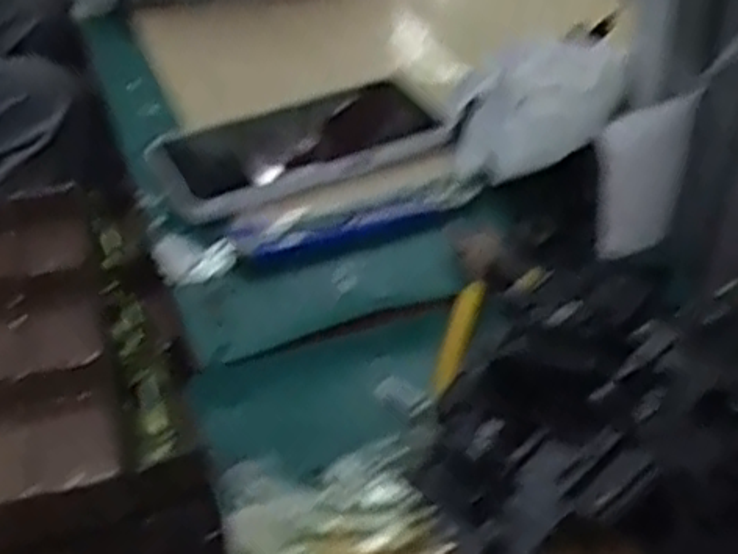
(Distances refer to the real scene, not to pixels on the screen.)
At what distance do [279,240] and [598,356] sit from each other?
184 mm

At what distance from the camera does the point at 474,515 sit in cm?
33.5

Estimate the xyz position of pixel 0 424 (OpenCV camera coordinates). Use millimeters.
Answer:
(-344, 138, 887)

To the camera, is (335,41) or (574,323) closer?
(574,323)

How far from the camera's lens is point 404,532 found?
361 mm

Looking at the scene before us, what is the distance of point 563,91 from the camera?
490mm

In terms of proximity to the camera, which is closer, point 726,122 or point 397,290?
point 726,122

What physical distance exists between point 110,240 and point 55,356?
0.517ft

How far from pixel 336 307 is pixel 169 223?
0.12m

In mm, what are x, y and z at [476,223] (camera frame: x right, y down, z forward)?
(55, -28, 495)

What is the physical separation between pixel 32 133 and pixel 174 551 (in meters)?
0.56

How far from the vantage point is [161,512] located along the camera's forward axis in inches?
36.09

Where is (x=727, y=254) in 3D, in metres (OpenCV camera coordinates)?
(0.165, -0.010, 0.443)

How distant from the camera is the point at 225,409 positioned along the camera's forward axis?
41.0 cm

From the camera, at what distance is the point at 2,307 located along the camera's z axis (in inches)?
38.54

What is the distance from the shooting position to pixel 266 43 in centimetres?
71.1

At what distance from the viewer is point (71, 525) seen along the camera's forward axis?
33.49 inches

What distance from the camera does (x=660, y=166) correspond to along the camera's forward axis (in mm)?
442

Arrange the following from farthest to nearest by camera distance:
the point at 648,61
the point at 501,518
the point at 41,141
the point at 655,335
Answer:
the point at 41,141 > the point at 648,61 > the point at 655,335 > the point at 501,518

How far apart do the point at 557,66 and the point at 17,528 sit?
2.007 feet

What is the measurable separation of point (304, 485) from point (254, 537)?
0.03m

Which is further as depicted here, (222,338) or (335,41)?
(335,41)

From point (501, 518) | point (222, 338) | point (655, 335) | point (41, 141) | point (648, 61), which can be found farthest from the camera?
point (41, 141)
